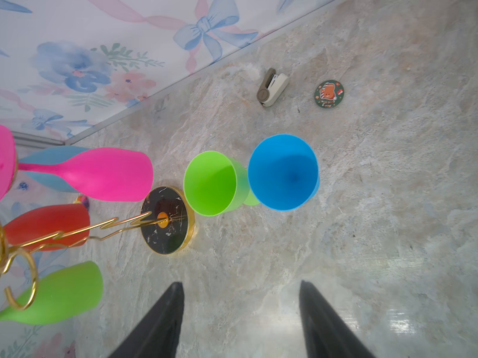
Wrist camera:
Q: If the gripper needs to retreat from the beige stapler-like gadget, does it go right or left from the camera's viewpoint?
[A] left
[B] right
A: A
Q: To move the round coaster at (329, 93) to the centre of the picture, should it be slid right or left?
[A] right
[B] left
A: B
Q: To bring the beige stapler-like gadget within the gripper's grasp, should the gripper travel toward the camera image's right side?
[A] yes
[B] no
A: A
